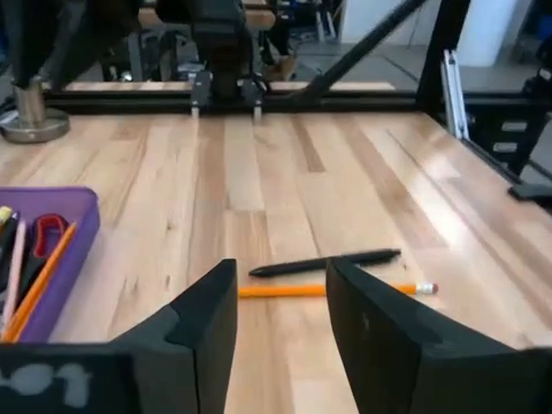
<question>the move, not forward, that aims the claw at the orange pencil at (13, 331)?
A) right 17.6 cm / down 11.1 cm B) right 17.6 cm / up 11.1 cm C) left 17.6 cm / down 11.1 cm D) left 17.6 cm / up 11.1 cm</question>
<answer>C)</answer>
<question>Along the line the hand is pointing, how far ahead of the fingertips does the orange pencil at (13, 331) lie?
A) 33.0 cm B) 19.4 cm C) 56.1 cm D) 11.4 cm</question>
<answer>D)</answer>
<question>For the next grasp on the pen at (378, 257), shift left or shift right?
A) right B) left</question>
<answer>A)</answer>
<question>The pen at (378, 257): how far in front of the fingers, along the direction the hand points?
A) 9.6 cm B) 21.2 cm C) 4.4 cm D) 2.0 cm</question>
<answer>B)</answer>
